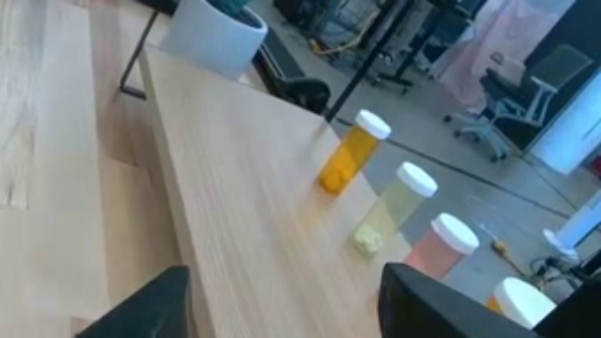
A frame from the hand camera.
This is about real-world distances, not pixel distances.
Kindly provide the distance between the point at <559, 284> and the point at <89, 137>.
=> The vector from the point at <559, 284> to the point at <89, 137> has a length of 3376 millimetres.
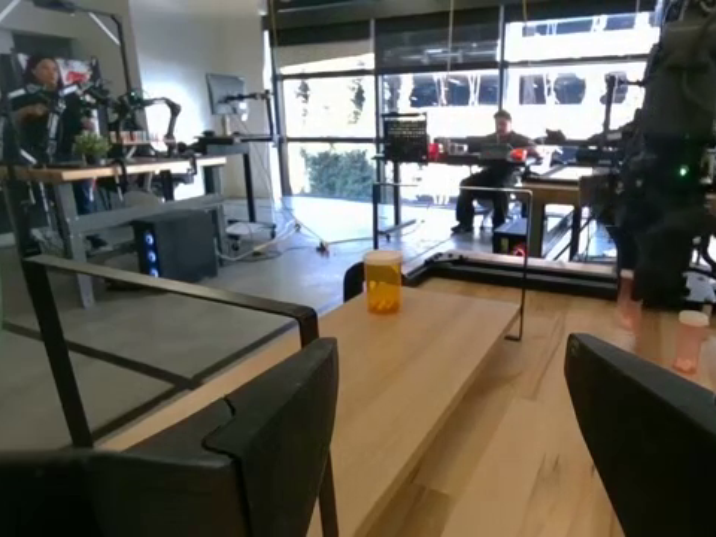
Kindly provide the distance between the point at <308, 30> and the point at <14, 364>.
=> The vector from the point at <308, 30> to the point at <14, 364> has a length of 3394 millimetres.
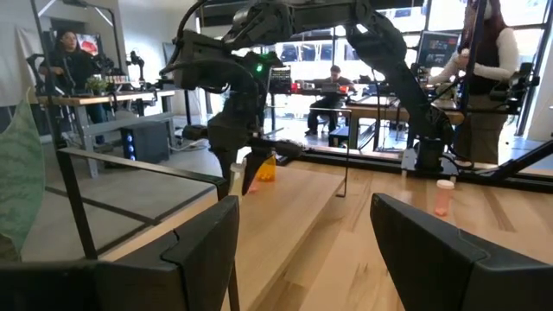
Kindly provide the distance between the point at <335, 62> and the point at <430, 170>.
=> The vector from the point at <335, 62> to the point at <430, 170> has a length of 3358 millimetres.
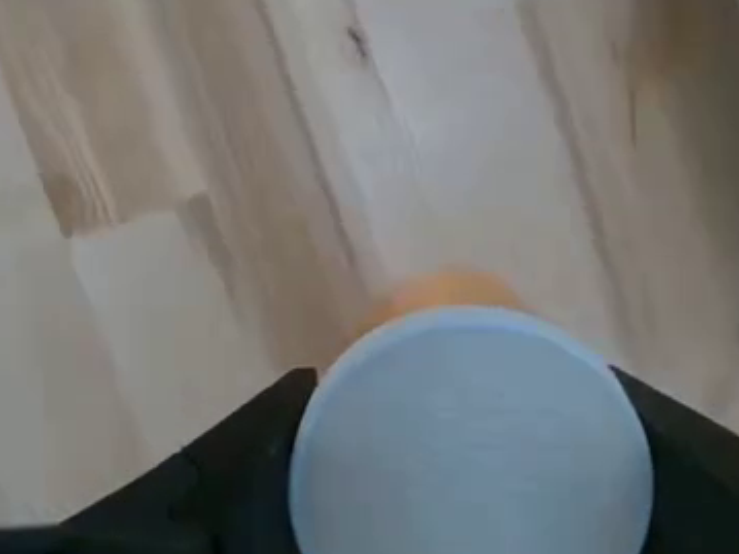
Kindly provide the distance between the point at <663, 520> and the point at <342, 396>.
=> The vector from the point at <663, 520> to the point at <342, 396> has a length of 40 millimetres.
